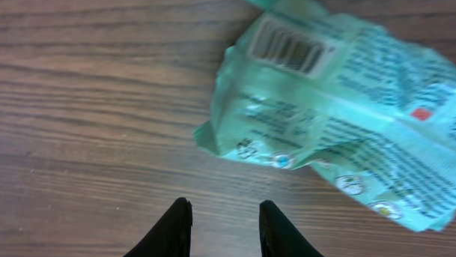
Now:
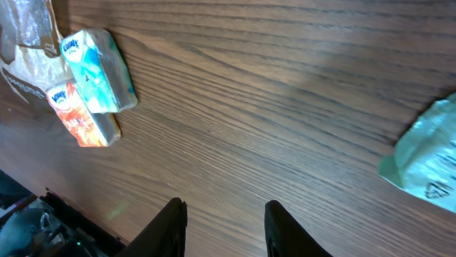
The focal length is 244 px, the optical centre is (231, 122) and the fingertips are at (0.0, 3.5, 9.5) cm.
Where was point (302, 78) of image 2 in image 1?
[93, 62]
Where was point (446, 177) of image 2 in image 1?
[249, 132]
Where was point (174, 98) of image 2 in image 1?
out of view
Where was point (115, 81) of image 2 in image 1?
out of view
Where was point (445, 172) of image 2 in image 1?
[246, 127]
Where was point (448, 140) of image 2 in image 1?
[239, 91]
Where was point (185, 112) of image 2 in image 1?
out of view
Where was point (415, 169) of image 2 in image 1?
[224, 131]
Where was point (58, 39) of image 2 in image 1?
out of view
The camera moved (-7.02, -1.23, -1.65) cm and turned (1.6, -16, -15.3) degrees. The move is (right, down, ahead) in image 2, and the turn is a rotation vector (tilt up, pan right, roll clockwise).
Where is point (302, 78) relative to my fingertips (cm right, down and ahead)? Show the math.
Match in image 1: (93, 62)
Lens distortion: small
Without the rotation = (93, 62) rotated by (-1.6, 16, 15.3) degrees = (189, 52)
Disparity in x = 189 - 302 = -113 px
Pixels from centre = 189 - 231 = -42 px
Depth = (focal length · move right - pixels from centre · move ahead) / disparity = (244 · (-7.02) - (-42) · (-1.65)) / (-113) = (-1712.88 - 69.3) / (-113) = -1782.18 / (-113) = 15.8 cm
Right of the camera = (x - centre x) · depth / focal length = (302 - 231) · 15.8 / 244 = 4.6 cm
Down from the camera = (y - centre y) · depth / focal length = (78 - 122) · 15.8 / 244 = -2.8 cm
Offset = (right, down, depth) - fingertips = (4.6, -2.8, 15.8) - (0.0, 3.5, 9.5) = (4.6, -6.3, 6.3) cm
Between the fingers? no
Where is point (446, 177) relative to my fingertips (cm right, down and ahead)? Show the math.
Match in image 1: (249, 132)
Lens distortion: small
Without the rotation = (249, 132) rotated by (-1.6, 16, 15.3) degrees = (316, 154)
Disparity in x = 316 - 446 = -130 px
Pixels from centre = 316 - 231 = 85 px
Depth = (focal length · move right - pixels from centre · move ahead) / disparity = (244 · (-7.02) - 85 · (-1.65)) / (-130) = (-1712.88 - (-140.25)) / (-130) = -1572.63 / (-130) = 12.1 cm
Right of the camera ≈ 10.8 cm
Down from the camera ≈ 2.8 cm
Offset = (right, down, depth) - fingertips = (10.8, 2.8, 12.1) - (0.0, 3.5, 9.5) = (10.8, -0.7, 2.6) cm
Between the fingers? no
